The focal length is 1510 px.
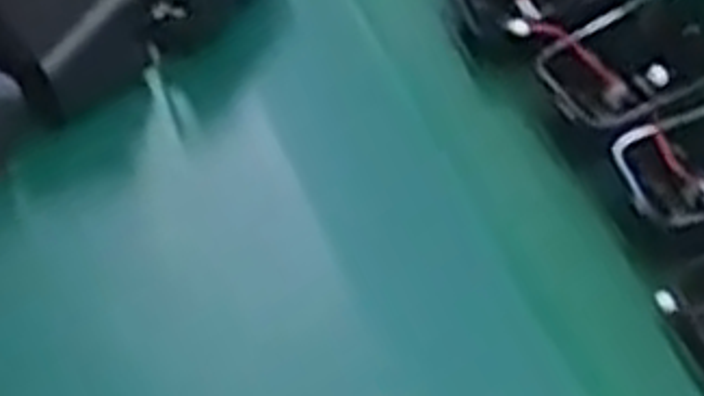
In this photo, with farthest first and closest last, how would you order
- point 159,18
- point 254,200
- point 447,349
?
point 159,18
point 254,200
point 447,349

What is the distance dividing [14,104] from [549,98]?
184mm

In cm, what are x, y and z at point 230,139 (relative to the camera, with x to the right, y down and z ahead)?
(-4.2, -2.0, 52.3)

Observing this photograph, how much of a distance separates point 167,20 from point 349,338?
0.16 m

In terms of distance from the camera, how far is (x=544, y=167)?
0.51m

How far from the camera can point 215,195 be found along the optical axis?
19.61 inches

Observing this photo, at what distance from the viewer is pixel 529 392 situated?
1.426 ft

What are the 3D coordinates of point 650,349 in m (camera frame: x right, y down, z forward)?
(0.089, 0.045, 0.454)

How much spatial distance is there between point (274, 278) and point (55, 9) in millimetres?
119

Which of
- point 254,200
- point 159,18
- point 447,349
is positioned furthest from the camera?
point 159,18

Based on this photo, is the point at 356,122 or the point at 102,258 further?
the point at 356,122

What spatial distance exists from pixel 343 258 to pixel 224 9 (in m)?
0.13

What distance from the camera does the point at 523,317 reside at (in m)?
0.46

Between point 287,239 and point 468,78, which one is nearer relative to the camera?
point 287,239

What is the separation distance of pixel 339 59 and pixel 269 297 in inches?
4.79

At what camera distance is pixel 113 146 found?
1.658 feet

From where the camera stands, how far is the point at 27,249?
0.46 meters

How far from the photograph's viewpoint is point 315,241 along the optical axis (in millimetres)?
477

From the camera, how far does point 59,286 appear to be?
450 mm

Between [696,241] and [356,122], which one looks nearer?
[696,241]

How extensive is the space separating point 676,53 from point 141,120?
193 millimetres

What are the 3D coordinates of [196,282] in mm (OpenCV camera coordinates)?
(-48, 26, 459)

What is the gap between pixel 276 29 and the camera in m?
0.56
